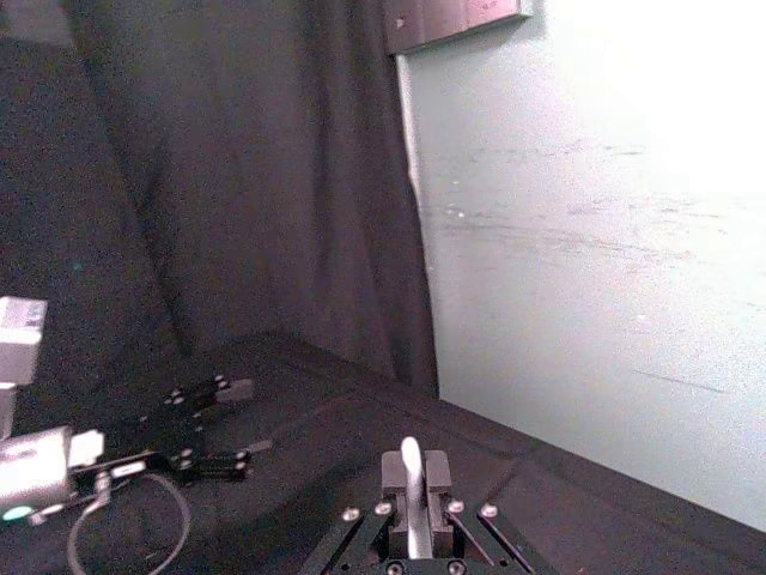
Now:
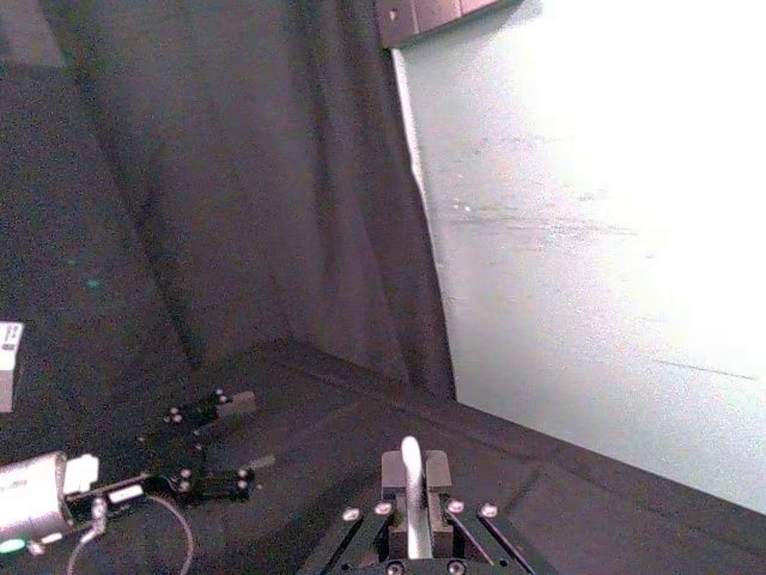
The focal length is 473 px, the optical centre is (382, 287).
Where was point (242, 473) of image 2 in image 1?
[240, 455]
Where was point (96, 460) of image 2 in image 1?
[101, 436]
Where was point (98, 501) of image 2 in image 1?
[102, 475]
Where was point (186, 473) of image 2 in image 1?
[186, 452]
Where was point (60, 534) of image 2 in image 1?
[61, 506]
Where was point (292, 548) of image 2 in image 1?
[284, 530]
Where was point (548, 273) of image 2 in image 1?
[536, 281]
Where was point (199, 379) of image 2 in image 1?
[190, 366]
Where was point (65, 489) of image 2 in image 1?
[70, 462]
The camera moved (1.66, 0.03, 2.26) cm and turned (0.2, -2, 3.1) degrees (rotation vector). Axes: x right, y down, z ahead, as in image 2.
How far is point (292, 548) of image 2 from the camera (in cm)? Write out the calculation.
In image 1: (284, 530)
Lens distortion: small
Corrected for the turn = (284, 530) rotated by (-0.2, 2, -3.1) degrees = (314, 535)
Parallax in x = 314 - 292 = 22 px
Pixels from centre = 314 - 382 = -68 px
Depth = (focal length × move right - pixels from centre × move ahead) / parallax = (473 × 1.66 - (-68) × 2.26) / 22 = (785.18 - (-153.68)) / 22 = 938.86 / 22 = 42.7 cm
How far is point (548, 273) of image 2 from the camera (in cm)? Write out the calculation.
In image 1: (536, 281)
Lens distortion: small
Corrected for the turn = (536, 281) rotated by (-0.2, 2, -3.1) degrees = (554, 274)
Parallax in x = 554 - 548 = 6 px, too small to triangulate
Depth ≈ 77.0 cm
